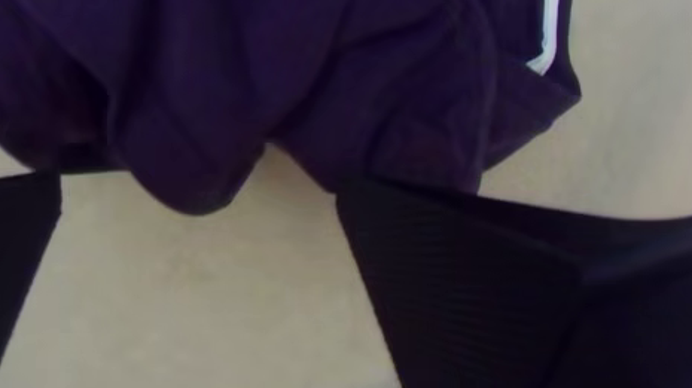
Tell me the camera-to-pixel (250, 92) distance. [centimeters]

11.4 centimetres.

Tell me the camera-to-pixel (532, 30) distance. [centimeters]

19.2 centimetres.

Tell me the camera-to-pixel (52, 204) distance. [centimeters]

9.8 centimetres.

